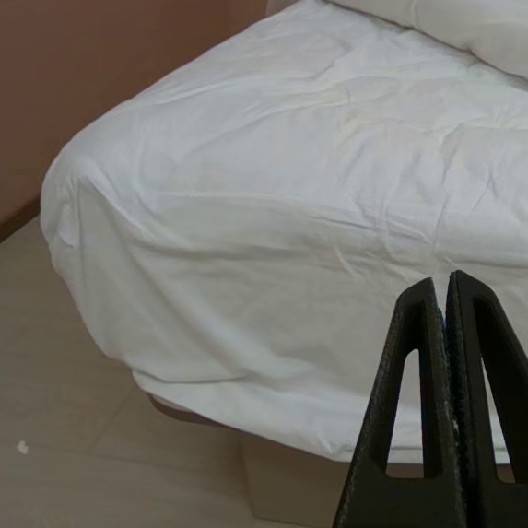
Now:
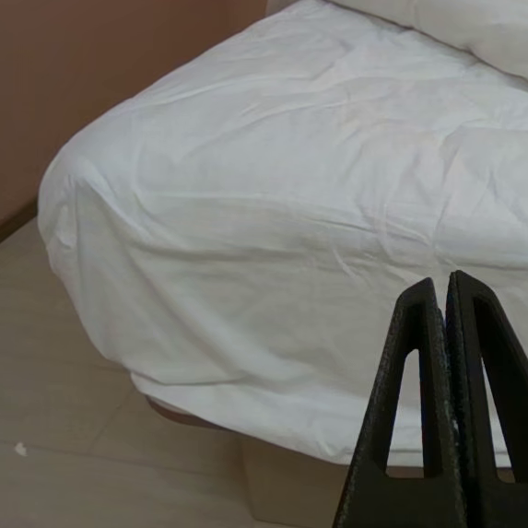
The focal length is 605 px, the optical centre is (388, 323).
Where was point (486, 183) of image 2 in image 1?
[486, 182]
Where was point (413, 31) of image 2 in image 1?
[413, 31]
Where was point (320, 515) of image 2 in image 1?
[320, 513]
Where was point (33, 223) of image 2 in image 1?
[34, 223]
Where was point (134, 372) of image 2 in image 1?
[136, 370]
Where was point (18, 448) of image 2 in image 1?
[20, 446]
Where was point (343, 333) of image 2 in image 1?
[343, 331]
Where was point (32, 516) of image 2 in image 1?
[33, 514]
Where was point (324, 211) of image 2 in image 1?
[325, 209]
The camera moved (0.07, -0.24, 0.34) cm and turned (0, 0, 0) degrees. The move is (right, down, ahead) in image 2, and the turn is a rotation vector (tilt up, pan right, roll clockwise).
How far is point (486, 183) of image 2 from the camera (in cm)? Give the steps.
Same point in image 1: (486, 182)
Lens distortion: small
Without the rotation = (486, 182) rotated by (0, 0, 0) degrees = (486, 182)
Disparity in y = 182 - 183 = -1 px, too small to triangulate
Estimated depth ~ 52.0 cm
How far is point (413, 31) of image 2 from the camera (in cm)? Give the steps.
Same point in image 1: (413, 31)
Lens distortion: small
Without the rotation = (413, 31) rotated by (0, 0, 0) degrees = (413, 31)
Disparity in x = 413 - 413 = 0 px, too small to triangulate
Estimated depth ~ 90.8 cm
